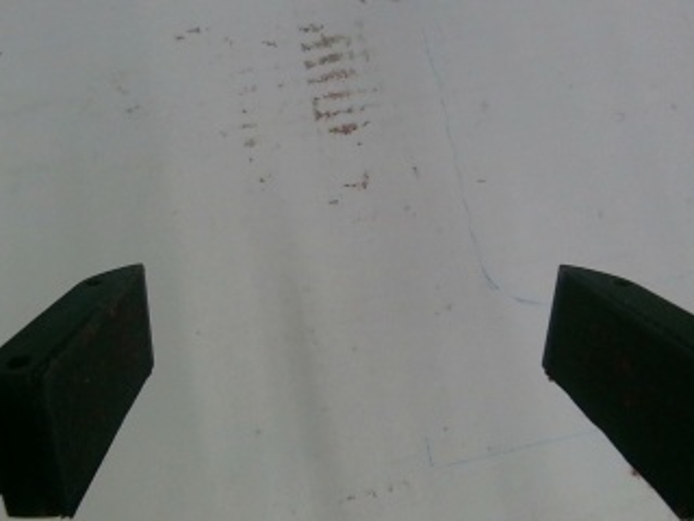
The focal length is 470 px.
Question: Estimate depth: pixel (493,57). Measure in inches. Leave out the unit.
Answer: 11.7

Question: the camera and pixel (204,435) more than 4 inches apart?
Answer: Yes

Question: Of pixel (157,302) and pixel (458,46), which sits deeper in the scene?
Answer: pixel (458,46)

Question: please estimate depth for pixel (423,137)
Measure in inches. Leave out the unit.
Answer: 11.0

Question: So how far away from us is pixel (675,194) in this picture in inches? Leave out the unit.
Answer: 11.9

